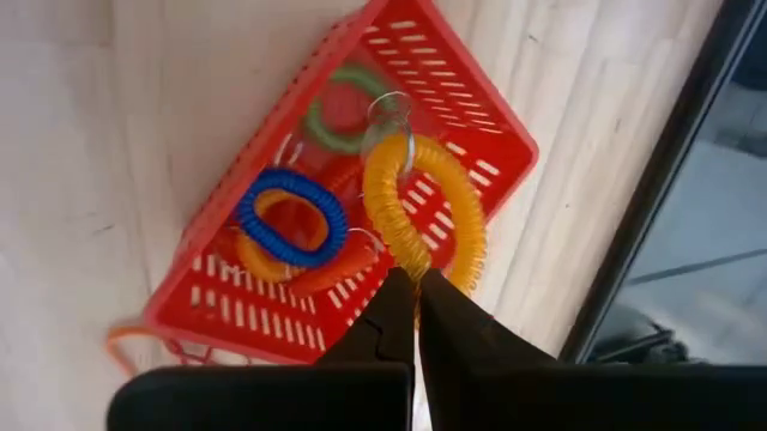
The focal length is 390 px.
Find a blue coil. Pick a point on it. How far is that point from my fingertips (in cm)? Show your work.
Where the fingertips would meet: at (419, 283), depth ≈ 10.9 cm
Blue coil: at (276, 178), depth ≈ 16.7 cm
Ahead = object depth - fingertip depth = 16.7 - 10.9 = 5.8 cm
Right of the fingertips ≈ -5.6 cm
Down from the fingertips ≈ -3.5 cm
Straight-line distance = √(ahead² + right² + down²) = √(5.8² + (-5.6)² + (-3.5)²) = 8.8 cm
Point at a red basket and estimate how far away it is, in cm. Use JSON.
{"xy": [213, 307], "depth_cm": 16.3}
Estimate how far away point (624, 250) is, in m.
0.374
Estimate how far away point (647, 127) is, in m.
0.327
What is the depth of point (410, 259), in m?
0.101
